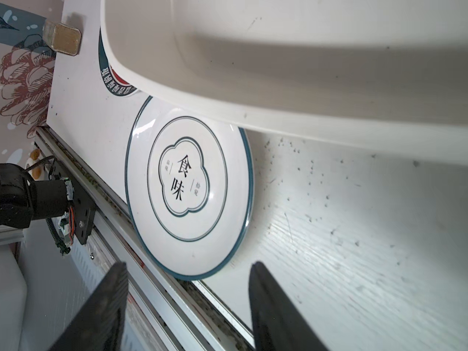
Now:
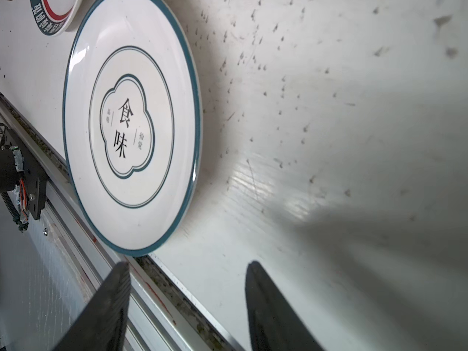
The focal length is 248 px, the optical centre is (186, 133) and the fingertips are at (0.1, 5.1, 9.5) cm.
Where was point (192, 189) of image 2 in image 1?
[245, 231]
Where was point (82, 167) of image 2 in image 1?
[140, 203]
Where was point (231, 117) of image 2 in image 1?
[272, 181]
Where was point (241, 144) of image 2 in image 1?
[280, 201]
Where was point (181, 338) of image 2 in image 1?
[222, 349]
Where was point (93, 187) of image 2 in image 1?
[149, 221]
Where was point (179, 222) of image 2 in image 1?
[232, 256]
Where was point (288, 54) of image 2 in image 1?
[315, 145]
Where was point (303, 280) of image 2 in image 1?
[326, 304]
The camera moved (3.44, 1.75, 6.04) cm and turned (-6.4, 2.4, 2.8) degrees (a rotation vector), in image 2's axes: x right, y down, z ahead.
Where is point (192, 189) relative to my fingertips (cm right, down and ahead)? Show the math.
Match in image 1: (245, 231)
Lens distortion: small
Corrected for the turn = (245, 231) rotated by (6.4, -2.4, -2.8) degrees = (236, 197)
Disparity in x = 236 - 192 = 44 px
Pixels from centre = 236 - 186 = 50 px
Depth = (focal length · move right - pixels from centre · move ahead) / disparity = (248 · 3.44 - 50 · 6.04) / 44 = (853.12 - 302) / 44 = 551.12 / 44 = 12.5 cm
Right of the camera ≈ 0.3 cm
Down from the camera ≈ 2.6 cm
From the fingertips = (right, down, depth) - fingertips = (0.3, 2.6, 12.5) - (0.1, 5.1, 9.5) = (0.2, -2.5, 3.0) cm
Between the fingers? no
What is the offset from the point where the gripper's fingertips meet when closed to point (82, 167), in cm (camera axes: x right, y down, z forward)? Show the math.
Match in image 1: (140, 203)
Lens distortion: small
Corrected for the turn = (140, 203) rotated by (6.4, -2.4, -2.8) degrees = (133, 177)
Disparity in x = 133 - 82 = 51 px
Pixels from centre = 133 - 186 = -53 px
Depth = (focal length · move right - pixels from centre · move ahead) / disparity = (248 · 3.44 - (-53) · 6.04) / 51 = (853.12 - (-320.12)) / 51 = 1173.24 / 51 = 23.0 cm
Right of the camera ≈ -9.7 cm
Down from the camera ≈ 2.9 cm
From the fingertips = (right, down, depth) - fingertips = (-9.7, 2.9, 23.0) - (0.1, 5.1, 9.5) = (-9.8, -2.2, 13.5) cm
Between the fingers? no
